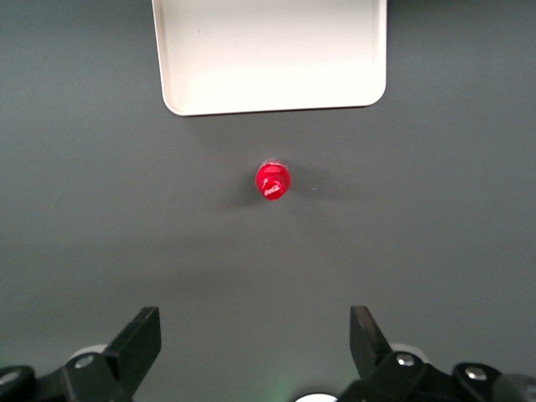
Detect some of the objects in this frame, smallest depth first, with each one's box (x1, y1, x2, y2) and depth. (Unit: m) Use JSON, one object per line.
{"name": "red Coca-Cola bottle", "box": [255, 159, 291, 200], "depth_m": 0.418}
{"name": "white plastic tray", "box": [152, 0, 387, 116], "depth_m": 0.543}

